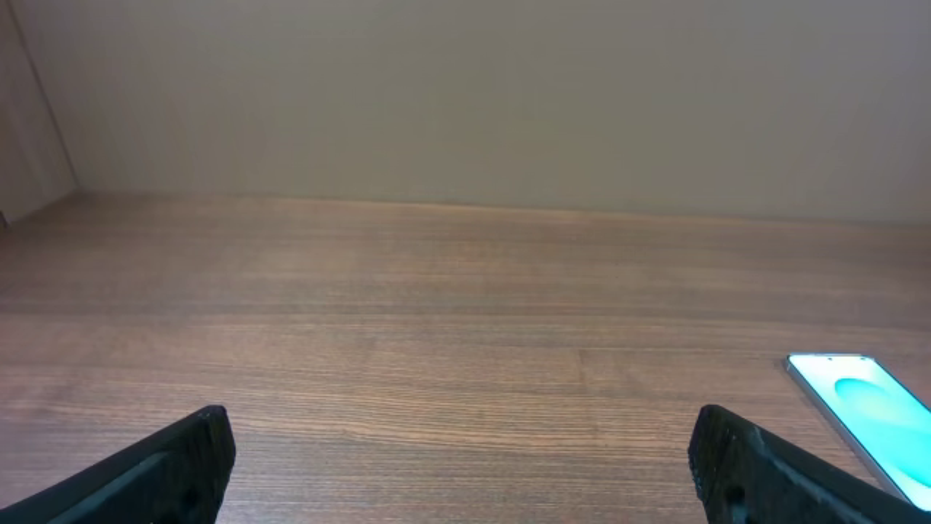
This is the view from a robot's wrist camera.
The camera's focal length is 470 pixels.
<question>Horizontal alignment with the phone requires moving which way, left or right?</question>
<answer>right</answer>
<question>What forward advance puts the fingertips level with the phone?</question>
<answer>approximately 17.5 cm</answer>
